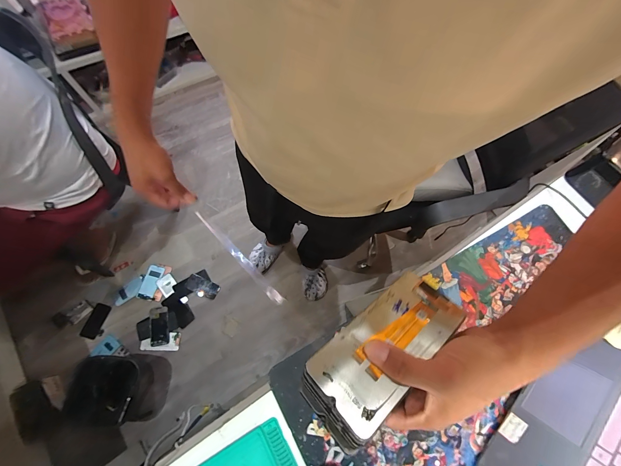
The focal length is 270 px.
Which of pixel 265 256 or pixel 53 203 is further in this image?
pixel 265 256

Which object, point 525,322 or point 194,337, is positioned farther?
point 194,337

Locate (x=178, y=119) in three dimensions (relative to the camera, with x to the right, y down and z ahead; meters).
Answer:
(-0.693, -0.592, 1.390)

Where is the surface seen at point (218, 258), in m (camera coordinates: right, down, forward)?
(-0.438, 0.123, 1.265)

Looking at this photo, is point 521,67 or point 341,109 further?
point 341,109

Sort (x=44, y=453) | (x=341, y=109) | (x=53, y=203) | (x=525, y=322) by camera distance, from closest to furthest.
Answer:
1. (x=341, y=109)
2. (x=525, y=322)
3. (x=53, y=203)
4. (x=44, y=453)

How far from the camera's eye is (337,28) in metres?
0.15

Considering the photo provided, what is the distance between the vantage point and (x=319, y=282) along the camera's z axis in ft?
3.92

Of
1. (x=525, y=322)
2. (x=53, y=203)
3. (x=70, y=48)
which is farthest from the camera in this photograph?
(x=70, y=48)

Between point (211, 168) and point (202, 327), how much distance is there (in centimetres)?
76.2

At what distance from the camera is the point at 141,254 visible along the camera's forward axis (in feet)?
4.03

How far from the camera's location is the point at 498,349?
8.88 inches

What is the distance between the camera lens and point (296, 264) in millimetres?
1255

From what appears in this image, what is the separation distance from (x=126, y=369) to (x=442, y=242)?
4.888 feet

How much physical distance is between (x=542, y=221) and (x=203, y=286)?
3.930 ft

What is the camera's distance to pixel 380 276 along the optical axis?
1.28m

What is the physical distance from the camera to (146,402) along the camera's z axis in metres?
1.06

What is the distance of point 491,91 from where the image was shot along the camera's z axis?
0.16 m

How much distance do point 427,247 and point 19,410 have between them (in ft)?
5.95

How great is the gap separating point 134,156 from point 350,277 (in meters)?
1.00

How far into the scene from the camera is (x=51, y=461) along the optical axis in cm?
102.5

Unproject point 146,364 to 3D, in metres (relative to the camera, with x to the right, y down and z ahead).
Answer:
(-0.684, 0.549, 1.107)

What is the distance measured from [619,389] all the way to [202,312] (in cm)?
122.5
